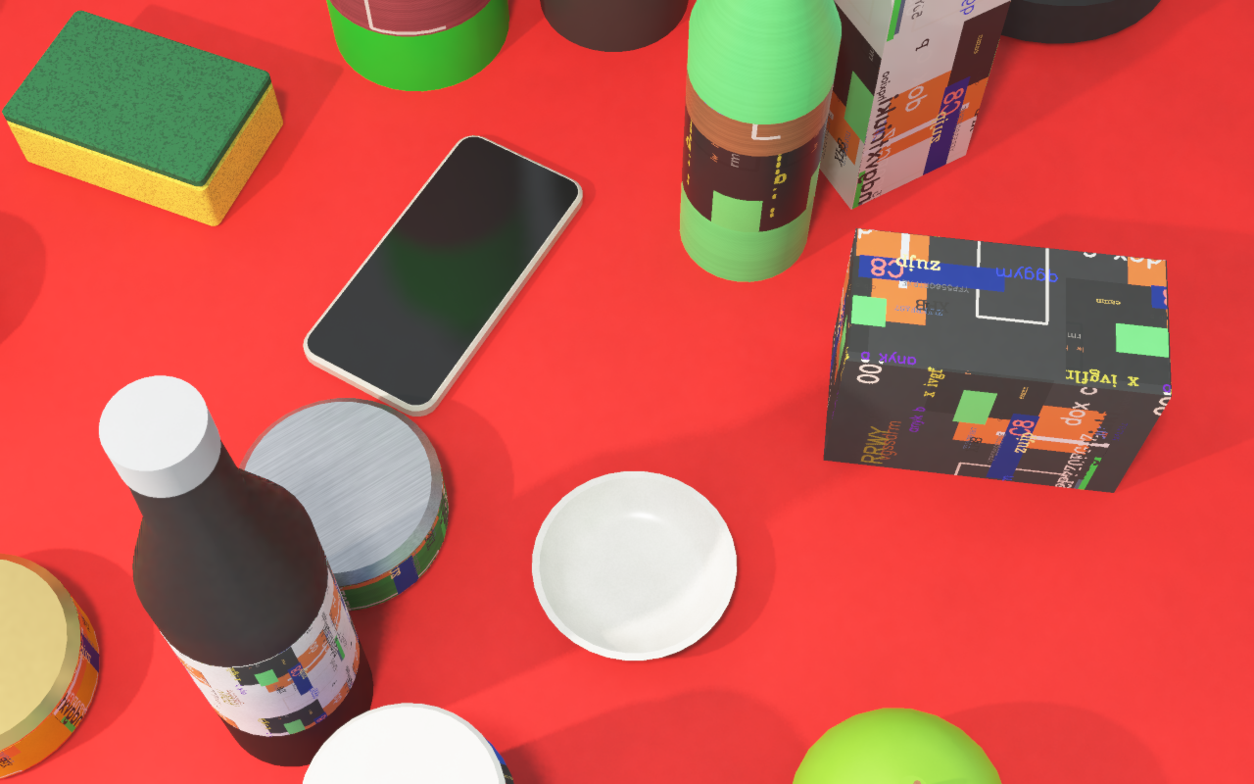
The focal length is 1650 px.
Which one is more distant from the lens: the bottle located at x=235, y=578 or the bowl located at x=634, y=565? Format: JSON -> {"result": "bowl"}
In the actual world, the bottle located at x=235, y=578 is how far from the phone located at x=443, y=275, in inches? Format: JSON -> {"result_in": 10.4}
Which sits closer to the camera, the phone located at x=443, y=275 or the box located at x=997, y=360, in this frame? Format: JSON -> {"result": "box"}
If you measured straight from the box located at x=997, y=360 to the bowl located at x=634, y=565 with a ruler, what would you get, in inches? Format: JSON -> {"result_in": 6.7}
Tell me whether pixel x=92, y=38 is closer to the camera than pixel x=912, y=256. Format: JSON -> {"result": false}
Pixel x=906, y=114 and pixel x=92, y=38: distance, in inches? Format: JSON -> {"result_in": 15.0}
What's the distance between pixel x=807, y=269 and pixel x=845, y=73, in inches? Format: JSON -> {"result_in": 3.7}
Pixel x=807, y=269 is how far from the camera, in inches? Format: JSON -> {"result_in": 29.9}
